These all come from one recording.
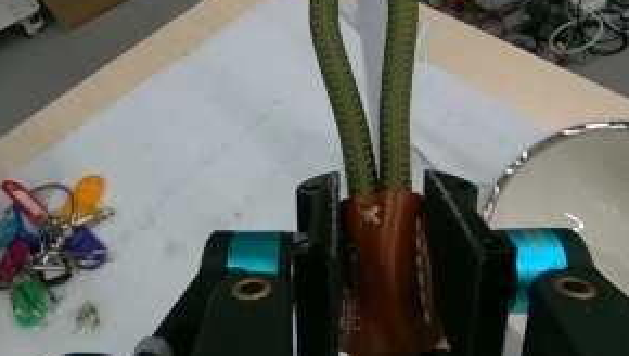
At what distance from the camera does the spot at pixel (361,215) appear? ~9.6 centimetres
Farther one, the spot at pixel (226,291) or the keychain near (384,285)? the keychain near (384,285)
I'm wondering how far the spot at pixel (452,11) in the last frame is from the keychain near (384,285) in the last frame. ~148.8 centimetres
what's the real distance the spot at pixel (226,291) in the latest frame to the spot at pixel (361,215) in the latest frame ~3.7 centimetres
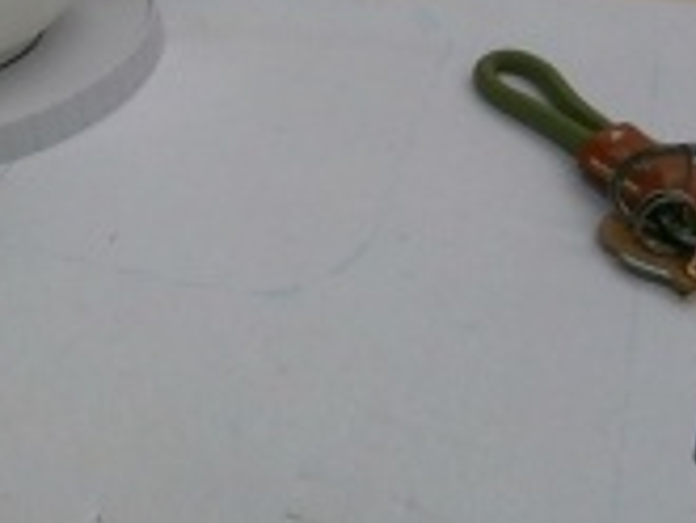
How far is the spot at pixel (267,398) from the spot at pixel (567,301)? ~8.4 centimetres
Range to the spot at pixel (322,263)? ~26.8 centimetres
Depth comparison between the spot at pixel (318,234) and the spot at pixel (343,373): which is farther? the spot at pixel (318,234)
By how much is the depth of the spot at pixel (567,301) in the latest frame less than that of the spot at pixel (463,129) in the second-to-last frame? 11.3 centimetres
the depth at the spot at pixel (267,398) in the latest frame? ~23.0 centimetres
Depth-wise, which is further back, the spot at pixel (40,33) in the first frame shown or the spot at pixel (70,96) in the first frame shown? the spot at pixel (40,33) in the first frame shown
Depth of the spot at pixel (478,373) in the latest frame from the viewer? ~23.8 centimetres
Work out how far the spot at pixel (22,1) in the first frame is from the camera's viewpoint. ~177.0 centimetres
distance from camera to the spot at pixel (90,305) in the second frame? ~25.4 centimetres
